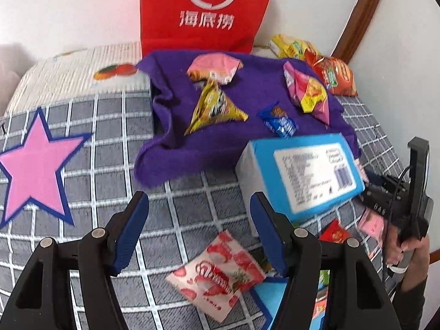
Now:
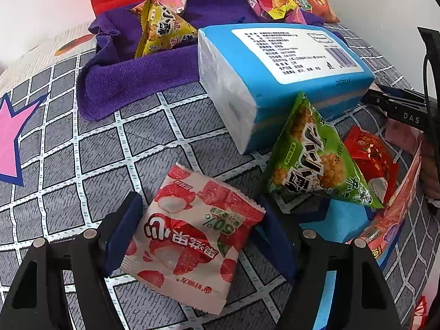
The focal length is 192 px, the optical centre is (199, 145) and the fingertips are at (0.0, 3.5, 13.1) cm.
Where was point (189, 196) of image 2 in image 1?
[228, 256]
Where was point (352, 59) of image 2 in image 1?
[351, 176]
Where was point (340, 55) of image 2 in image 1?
[342, 176]
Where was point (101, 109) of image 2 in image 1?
[154, 178]
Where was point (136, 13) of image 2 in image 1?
[189, 77]
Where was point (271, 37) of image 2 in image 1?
[299, 163]
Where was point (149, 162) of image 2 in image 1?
[192, 234]
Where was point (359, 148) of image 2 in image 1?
[331, 239]
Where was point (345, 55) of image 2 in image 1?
[346, 173]
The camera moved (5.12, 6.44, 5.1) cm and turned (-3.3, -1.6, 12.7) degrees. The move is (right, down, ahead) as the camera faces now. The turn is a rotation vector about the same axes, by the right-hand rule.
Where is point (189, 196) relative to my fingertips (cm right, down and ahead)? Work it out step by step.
In image 1: (228, 256)
Lens distortion: too large to triangulate
Depth ~ 10.0 cm
Right of the camera = (x - centre x) * depth / focal length = (189 - 199) * 10.0 / 192 = -0.5 cm
Down from the camera = (y - centre y) * depth / focal length = (196 - 145) * 10.0 / 192 = 2.7 cm
Offset = (right, down, depth) - fingertips = (-0.5, 2.7, 10.0) - (0.0, 3.5, 13.1) = (-0.5, -0.8, -3.1) cm
Between the fingers? maybe
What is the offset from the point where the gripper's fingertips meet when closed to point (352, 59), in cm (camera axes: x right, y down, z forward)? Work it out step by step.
In image 1: (351, 176)
Lens distortion: too large to triangulate
Depth ~ 12.0 cm
Right of the camera ~ 14.0 cm
Down from the camera ~ -7.9 cm
Offset = (right, down, depth) - fingertips = (14.0, -7.9, 12.0) - (0.0, 3.5, 13.1) = (14.0, -11.4, -1.1) cm
Between the fingers? no
